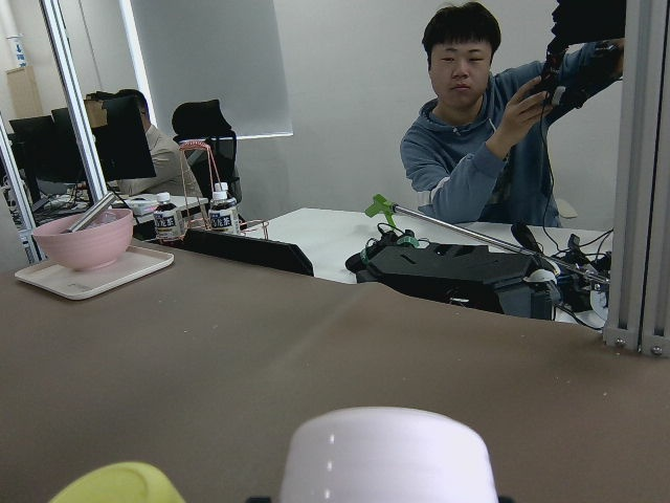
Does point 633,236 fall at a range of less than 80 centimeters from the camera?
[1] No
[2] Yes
2

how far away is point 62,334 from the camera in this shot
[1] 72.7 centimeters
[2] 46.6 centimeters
1

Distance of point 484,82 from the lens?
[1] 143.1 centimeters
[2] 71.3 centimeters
1

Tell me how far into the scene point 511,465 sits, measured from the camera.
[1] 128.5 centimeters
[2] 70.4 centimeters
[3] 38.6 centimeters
3

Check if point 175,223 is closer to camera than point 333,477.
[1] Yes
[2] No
2

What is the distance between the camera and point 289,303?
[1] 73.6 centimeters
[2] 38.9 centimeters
1

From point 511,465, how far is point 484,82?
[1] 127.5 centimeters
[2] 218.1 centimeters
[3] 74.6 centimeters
1

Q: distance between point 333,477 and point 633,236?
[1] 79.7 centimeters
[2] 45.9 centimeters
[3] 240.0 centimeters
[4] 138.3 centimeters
2

